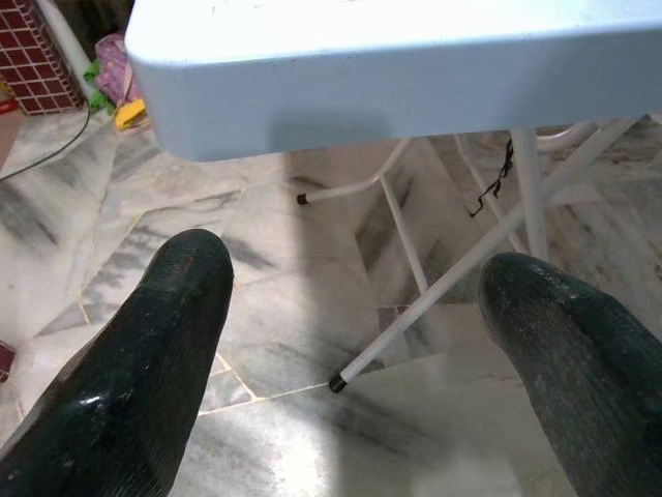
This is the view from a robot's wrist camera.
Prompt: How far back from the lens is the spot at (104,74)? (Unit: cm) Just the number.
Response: 119.6

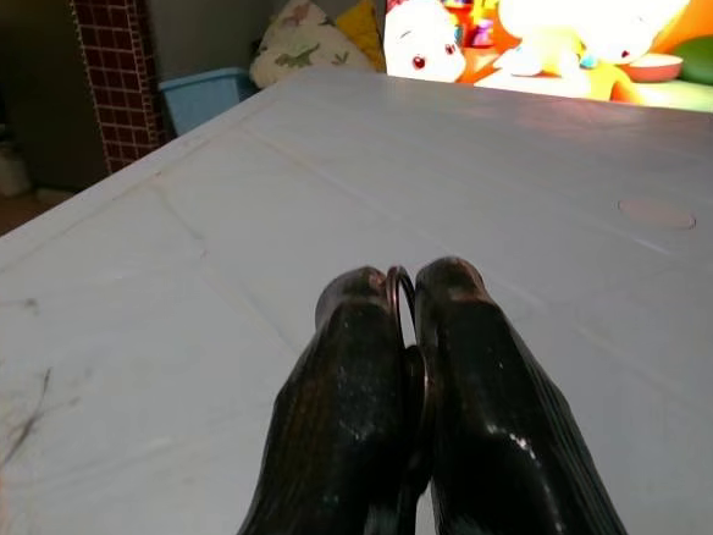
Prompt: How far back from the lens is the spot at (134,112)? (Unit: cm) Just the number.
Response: 118.2

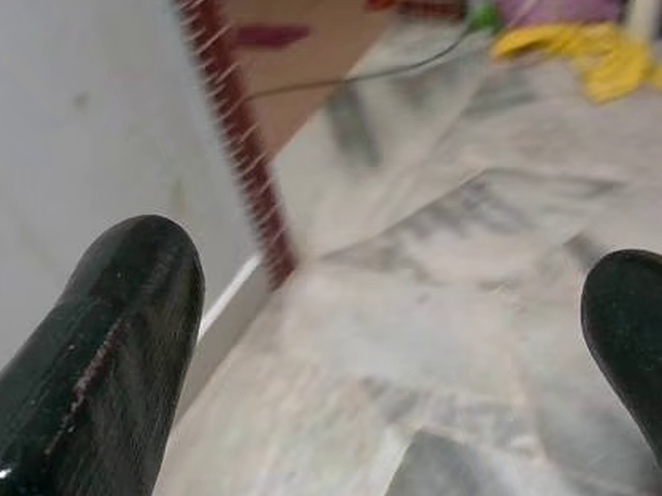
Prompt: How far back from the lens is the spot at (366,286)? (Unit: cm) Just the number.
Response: 103.1

